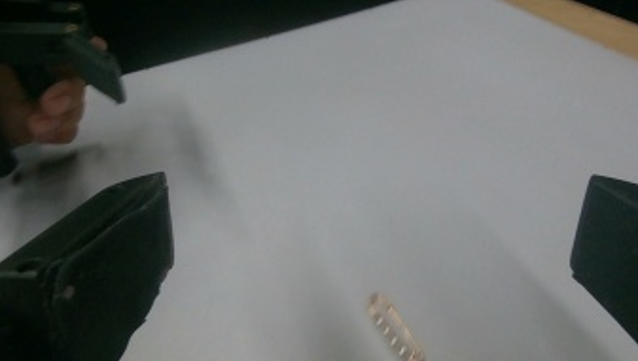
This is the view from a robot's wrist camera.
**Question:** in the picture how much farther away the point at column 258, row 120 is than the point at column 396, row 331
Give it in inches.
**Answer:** 5.2

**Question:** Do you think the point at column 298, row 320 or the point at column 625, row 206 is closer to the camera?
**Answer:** point at column 625, row 206

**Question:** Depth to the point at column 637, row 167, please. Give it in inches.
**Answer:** 9.6

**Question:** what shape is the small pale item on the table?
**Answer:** It's long and narrow, like a thin strip.

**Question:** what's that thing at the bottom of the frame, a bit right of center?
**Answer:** It looks like a small, narrow, pale tan piece with a row of shiny bumps or teeth along it, though I can't tell exactly what it is.

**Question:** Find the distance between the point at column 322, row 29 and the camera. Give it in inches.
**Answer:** 17.0

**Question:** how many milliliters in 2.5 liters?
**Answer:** 2.5 liters is 2500 milliliters.

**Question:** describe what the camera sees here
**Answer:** A blurry wrist-camera style view of a white tabletop with dark gripper fingers at both sides, a small pale item near the bottom, and a hand holding a dark device at the upper left.

